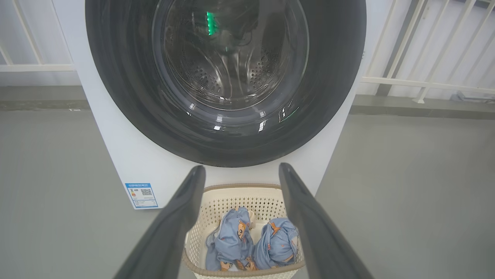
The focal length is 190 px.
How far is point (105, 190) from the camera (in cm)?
67.2
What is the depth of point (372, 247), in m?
0.573
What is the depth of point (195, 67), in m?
0.415
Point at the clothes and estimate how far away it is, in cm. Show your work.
Location: (248, 241)
Edges: (206, 238), (251, 238)
Span in pixels = 251 − 206 = 45 px
Physical span ≈ 12.4 cm
Distance = focal length × physical span ÷ span in pixels = 190 × 12.4 ÷ 45 = 52.4 cm
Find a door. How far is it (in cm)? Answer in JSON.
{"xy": [116, 96], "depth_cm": 36.2}
